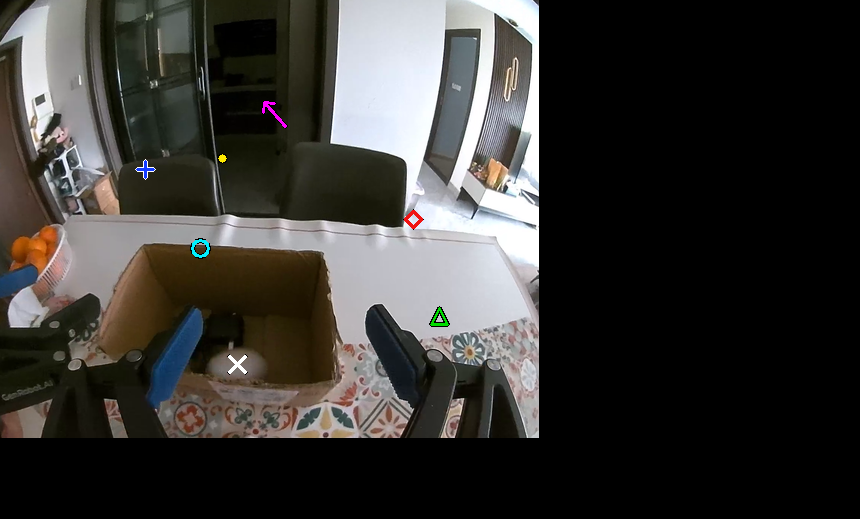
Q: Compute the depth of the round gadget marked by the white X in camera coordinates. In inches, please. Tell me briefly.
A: Somewhere near 10.2 in.
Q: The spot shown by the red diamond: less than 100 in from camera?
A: yes
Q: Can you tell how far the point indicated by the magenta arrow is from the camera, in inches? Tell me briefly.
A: Roughly 111.9 in from the viewpoint.
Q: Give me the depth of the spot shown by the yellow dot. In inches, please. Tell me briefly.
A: Close to 105.1 in.
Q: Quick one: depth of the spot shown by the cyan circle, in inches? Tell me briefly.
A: 10.5 in or so.
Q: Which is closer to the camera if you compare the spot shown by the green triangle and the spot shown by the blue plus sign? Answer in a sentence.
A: That would be the spot shown by the green triangle.
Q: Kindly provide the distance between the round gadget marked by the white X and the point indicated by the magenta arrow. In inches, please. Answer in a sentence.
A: I get 123.0 in.
